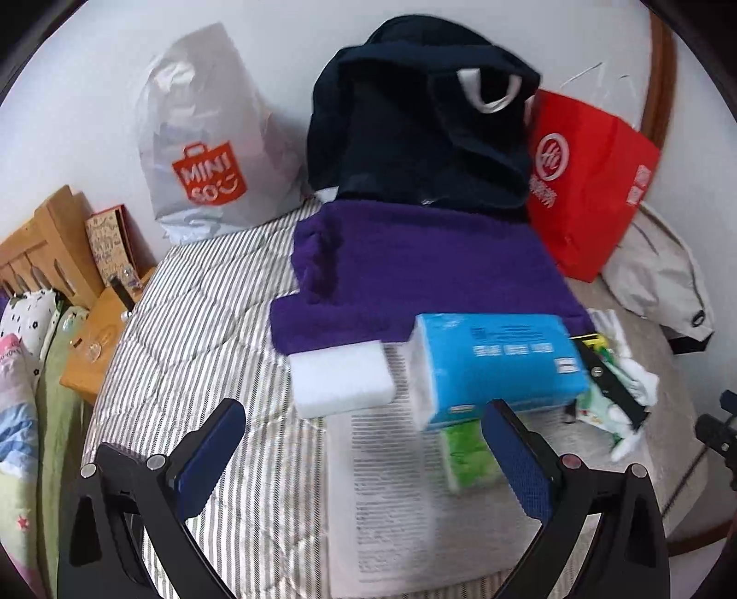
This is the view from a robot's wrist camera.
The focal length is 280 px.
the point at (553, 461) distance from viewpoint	0.064 m
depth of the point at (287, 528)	0.165 m
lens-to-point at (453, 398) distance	0.186 m
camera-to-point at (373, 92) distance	0.326 m
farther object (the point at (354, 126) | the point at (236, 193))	The point at (354, 126)
